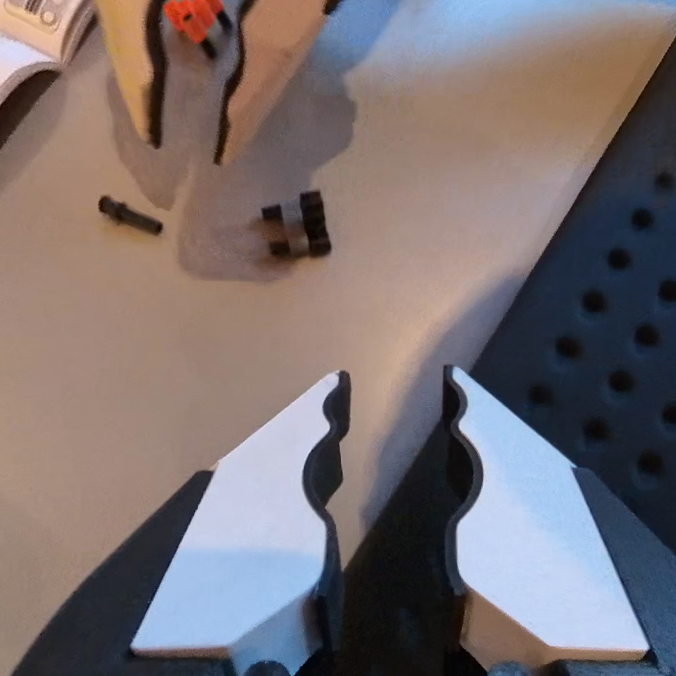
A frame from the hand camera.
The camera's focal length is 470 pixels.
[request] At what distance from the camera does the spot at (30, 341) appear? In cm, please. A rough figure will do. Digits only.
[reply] 20
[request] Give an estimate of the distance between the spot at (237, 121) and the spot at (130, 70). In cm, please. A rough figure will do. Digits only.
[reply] 3
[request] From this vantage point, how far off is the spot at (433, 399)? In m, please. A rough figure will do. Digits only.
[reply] 0.19
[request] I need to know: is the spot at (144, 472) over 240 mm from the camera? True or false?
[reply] False.
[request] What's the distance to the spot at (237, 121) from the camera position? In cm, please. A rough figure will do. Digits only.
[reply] 19
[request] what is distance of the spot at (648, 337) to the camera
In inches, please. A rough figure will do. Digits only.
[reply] 7
